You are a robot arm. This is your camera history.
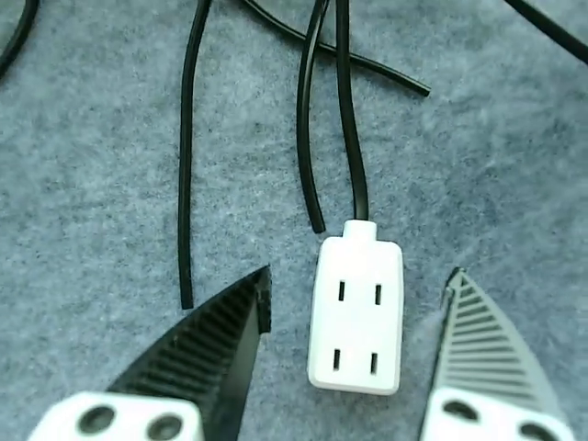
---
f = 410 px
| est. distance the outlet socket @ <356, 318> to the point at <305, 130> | 2.8 inches. |
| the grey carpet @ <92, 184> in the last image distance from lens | 6.6 inches. |
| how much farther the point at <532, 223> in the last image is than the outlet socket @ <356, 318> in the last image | 0.8 inches. |
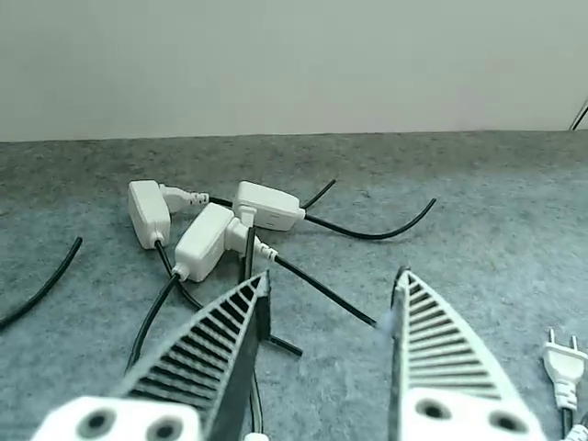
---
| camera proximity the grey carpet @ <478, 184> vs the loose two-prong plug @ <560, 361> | The loose two-prong plug. |
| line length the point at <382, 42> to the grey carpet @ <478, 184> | 6.9 inches. |
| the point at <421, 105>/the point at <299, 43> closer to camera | The point at <299, 43>. |
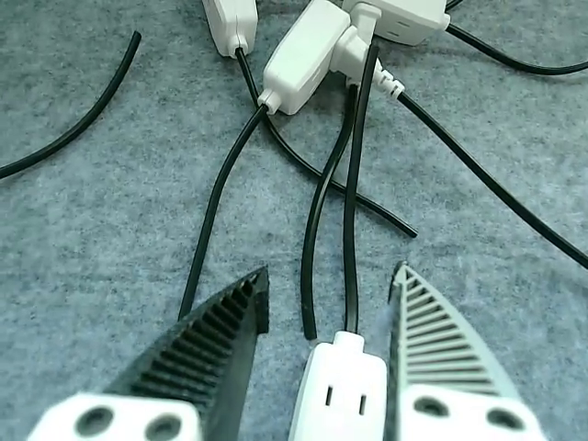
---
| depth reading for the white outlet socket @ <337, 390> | 5.7 inches. |
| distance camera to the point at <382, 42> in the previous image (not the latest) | 16.6 inches. |
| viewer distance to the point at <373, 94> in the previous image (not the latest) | 18.1 inches. |
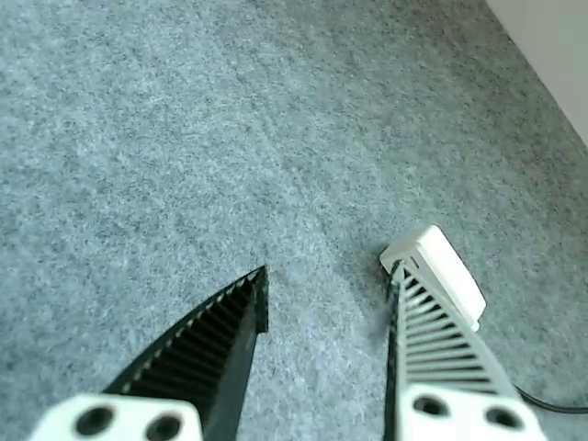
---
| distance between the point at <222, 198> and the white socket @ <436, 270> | 4.3 inches. |
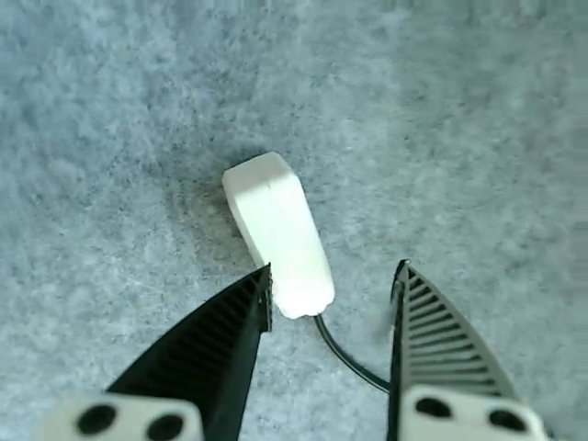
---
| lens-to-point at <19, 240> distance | 5.5 inches. |
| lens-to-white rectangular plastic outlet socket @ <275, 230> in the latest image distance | 4.9 inches. |
